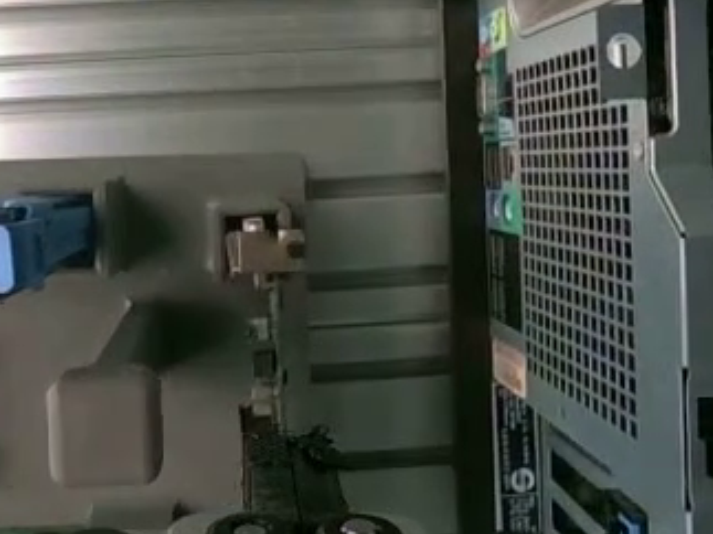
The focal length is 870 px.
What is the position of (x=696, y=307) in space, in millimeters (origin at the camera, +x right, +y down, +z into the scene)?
(81, 9, 220)

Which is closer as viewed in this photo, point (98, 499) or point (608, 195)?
point (608, 195)

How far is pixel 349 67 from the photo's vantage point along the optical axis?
0.369 metres

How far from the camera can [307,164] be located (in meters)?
0.371

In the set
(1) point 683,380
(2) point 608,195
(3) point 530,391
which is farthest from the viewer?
(3) point 530,391

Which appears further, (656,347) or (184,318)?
(184,318)

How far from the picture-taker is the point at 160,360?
1.198 feet

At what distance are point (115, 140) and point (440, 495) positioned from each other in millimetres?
209

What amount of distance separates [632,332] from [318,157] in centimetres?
16.6

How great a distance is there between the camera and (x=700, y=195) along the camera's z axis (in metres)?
0.227

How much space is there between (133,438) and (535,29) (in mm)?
189

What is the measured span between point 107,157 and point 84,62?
0.042m

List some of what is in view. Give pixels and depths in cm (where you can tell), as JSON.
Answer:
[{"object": "gpu", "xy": [279, 457]}, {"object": "tray", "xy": [109, 418], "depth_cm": 22.6}]

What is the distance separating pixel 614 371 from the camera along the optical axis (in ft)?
0.870

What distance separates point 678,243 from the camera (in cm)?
22.0

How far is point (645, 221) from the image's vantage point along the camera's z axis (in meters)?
0.236

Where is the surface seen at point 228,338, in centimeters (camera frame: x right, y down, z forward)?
(-5.5, 3.0, 36.9)

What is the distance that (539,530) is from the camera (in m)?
0.385
